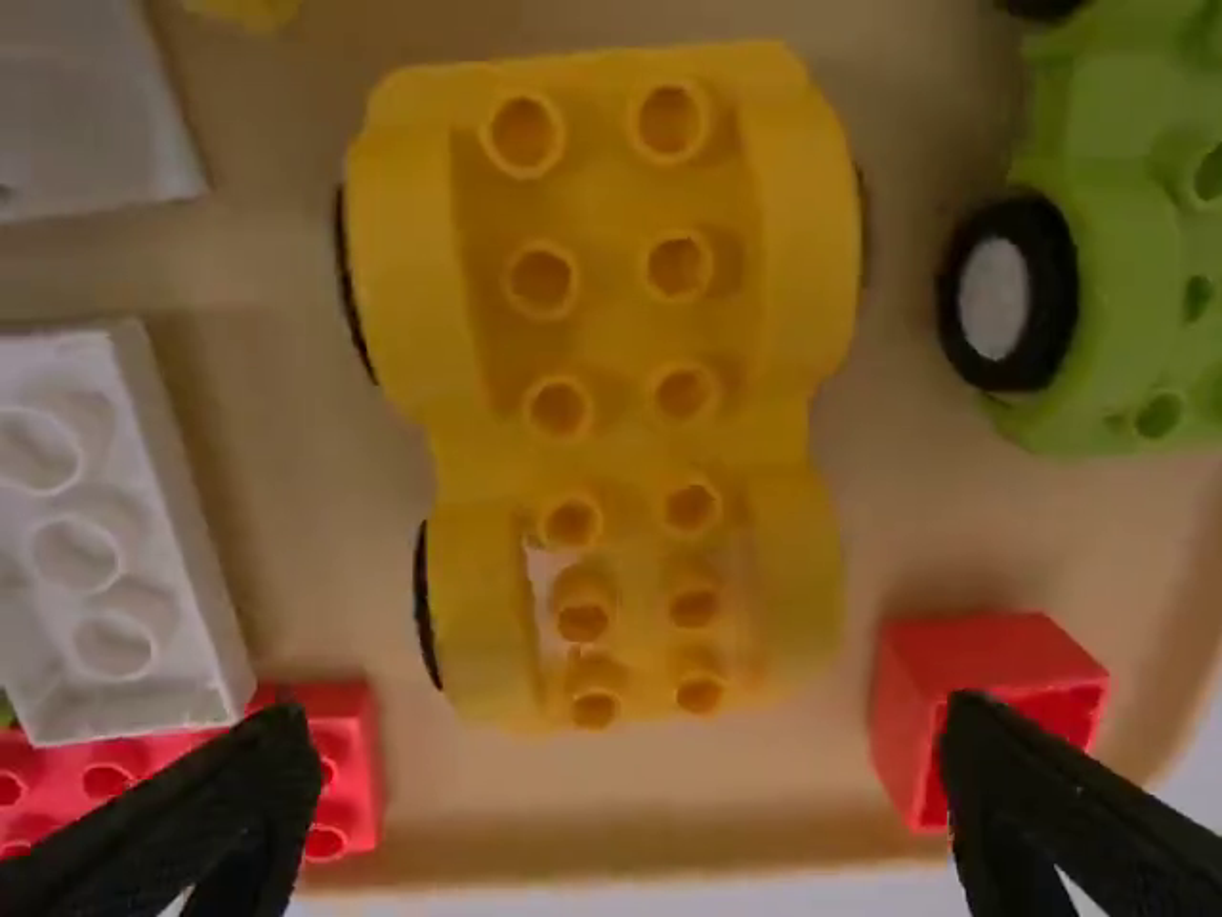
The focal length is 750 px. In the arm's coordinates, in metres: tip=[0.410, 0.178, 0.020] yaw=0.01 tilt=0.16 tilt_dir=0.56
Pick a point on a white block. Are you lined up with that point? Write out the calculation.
White block: pixel (115, 535)
Going straight down, the gripper lands at: (617, 667)
Error right in the picture ~ -0.069 m
Error up in the picture ~ 0.021 m
Picture right, in the arm's axes = (cos(yaw), sin(yaw)) = (cos(0.01), sin(0.01)) = (1.000, 0.010)
Picture up, in the arm's axes = (-sin(yaw), cos(yaw)) = (-0.010, 1.000)
Move = error right * picture right + error up * picture up = -0.069 * (1.000, 0.010) + 0.021 * (-0.010, 1.000) = (-0.069, 0.020) m
Goal = tip + move = (0.410, 0.178) + (-0.069, 0.020) = (0.341, 0.198) m
Length of the move = sqrt((-0.069)**2 + 0.020**2) = 0.072 m
Lined up (within 0.02 m)? 0.072 >= 0.02, so no
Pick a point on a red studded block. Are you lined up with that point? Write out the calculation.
Red studded block: pixel (350, 747)
Going straight down, the gripper lands at: (617, 667)
Error right in the picture ~ -0.044 m
Error up in the picture ~ -0.025 m
Picture right, in the arm's axes = (cos(yaw), sin(yaw)) = (cos(0.01), sin(0.01)) = (1.000, 0.010)
Picture up, in the arm's axes = (-sin(yaw), cos(yaw)) = (-0.010, 1.000)
Move = error right * picture right + error up * picture up = -0.044 * (1.000, 0.010) + (-0.025) * (-0.010, 1.000) = (-0.044, -0.025) m
Goal = tip + move = (0.410, 0.178) + (-0.044, -0.025) = (0.366, 0.153) m
Length of the move = sqrt((-0.044)**2 + (-0.025)**2) = 0.051 m
Lined up (within 0.02 m)? 0.051 >= 0.02, so no
